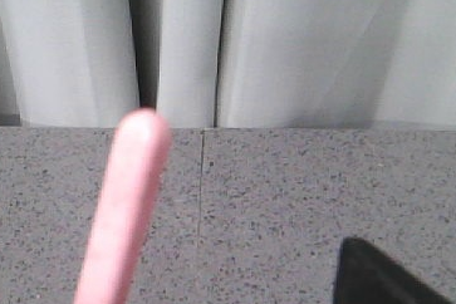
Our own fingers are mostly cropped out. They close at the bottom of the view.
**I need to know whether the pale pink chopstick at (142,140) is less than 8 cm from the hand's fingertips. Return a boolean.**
True

